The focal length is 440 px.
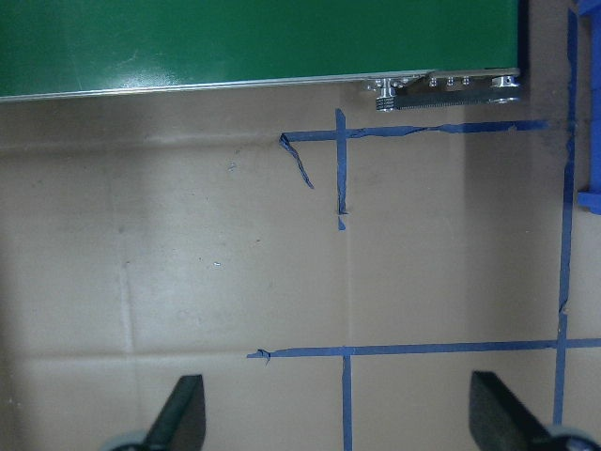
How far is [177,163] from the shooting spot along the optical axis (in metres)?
0.470

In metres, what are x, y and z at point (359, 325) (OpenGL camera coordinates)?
(0.063, -0.112, -0.489)

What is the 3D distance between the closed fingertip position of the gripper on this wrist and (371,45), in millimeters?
311

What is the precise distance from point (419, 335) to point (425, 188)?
0.540ft

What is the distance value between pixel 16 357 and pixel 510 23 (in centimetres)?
62.3

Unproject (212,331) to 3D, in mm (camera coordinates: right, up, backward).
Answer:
(-102, -120, -495)

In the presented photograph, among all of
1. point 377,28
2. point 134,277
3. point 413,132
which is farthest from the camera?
point 134,277

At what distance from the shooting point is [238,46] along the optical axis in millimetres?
384

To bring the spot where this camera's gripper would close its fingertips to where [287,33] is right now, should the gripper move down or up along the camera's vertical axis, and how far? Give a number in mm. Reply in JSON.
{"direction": "up", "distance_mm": 225}

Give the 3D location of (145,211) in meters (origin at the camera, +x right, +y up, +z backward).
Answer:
(-0.172, 0.015, -0.478)

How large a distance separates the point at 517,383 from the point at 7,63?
613 mm

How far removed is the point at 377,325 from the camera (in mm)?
488

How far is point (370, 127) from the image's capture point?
459 mm

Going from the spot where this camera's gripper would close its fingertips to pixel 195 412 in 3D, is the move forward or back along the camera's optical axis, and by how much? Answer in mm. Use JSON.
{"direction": "back", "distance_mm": 25}

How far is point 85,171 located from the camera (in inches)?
18.66

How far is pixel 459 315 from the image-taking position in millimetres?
484

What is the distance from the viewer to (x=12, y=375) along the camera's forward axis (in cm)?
51.0

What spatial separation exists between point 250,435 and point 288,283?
0.189 metres

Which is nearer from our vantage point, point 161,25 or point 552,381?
point 161,25

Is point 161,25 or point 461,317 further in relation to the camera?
point 461,317

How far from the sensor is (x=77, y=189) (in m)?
0.477

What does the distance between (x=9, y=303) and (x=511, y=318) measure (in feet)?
1.857

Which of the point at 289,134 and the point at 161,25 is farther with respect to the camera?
the point at 289,134

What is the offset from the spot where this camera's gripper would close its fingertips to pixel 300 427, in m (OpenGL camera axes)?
(-0.014, -0.177, -0.348)

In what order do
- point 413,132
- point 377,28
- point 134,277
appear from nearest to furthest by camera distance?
point 377,28
point 413,132
point 134,277

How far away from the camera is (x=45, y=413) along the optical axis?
0.515 metres

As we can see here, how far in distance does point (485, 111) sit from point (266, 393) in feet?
1.284
